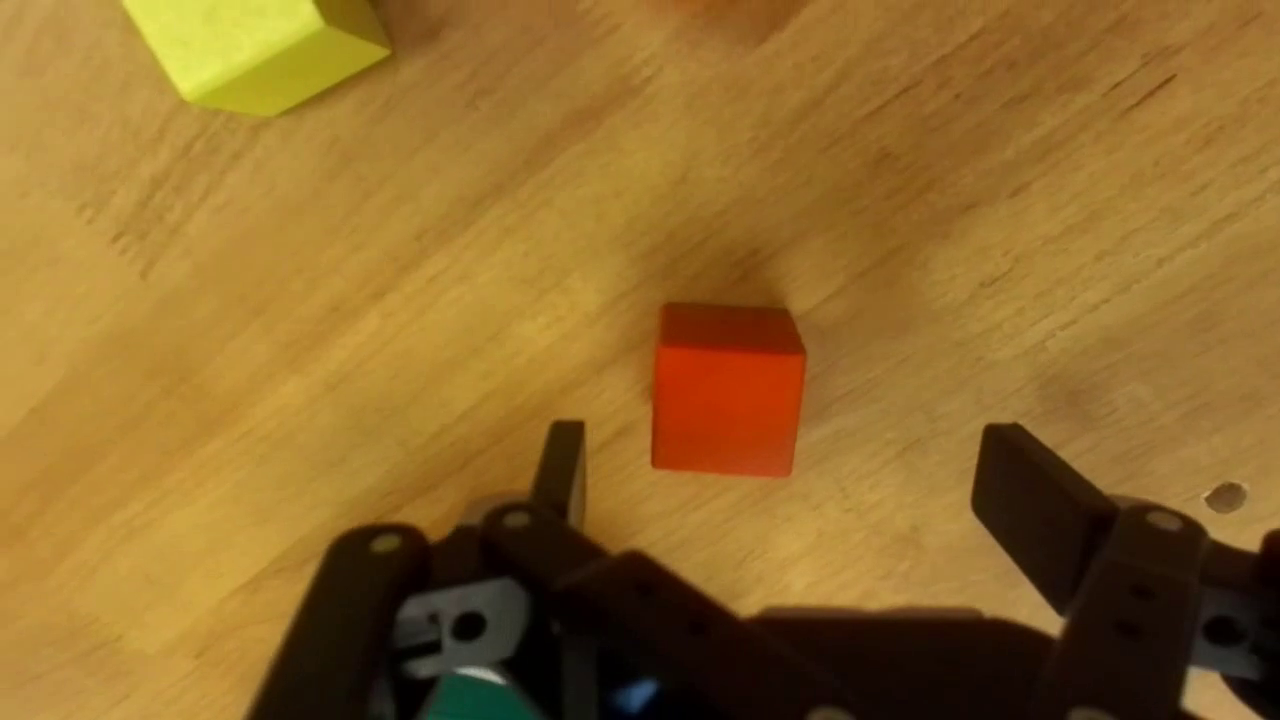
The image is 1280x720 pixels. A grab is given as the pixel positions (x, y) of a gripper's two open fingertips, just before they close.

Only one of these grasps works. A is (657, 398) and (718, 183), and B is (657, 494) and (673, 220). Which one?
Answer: B

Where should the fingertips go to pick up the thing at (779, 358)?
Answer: [[611, 367], [832, 380]]

